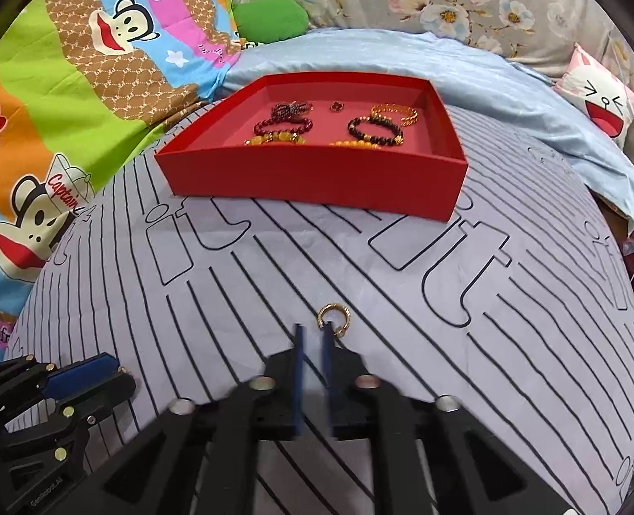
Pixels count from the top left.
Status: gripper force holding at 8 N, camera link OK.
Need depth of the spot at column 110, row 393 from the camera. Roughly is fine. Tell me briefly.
Looks like 9 centimetres.
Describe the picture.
A black gripper reaches toward a small gold ring on striped fabric, with an open red box of jewellery behind it and colourful cartoon bedding around.
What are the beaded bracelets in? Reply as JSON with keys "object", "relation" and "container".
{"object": "beaded bracelets", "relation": "in", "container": "open red box"}
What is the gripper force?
8 N
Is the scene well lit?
Yes, the scene is evenly and brightly lit.
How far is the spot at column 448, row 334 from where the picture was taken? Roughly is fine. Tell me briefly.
I'd estimate 12 centimetres.
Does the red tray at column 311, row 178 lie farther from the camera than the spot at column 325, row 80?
No.
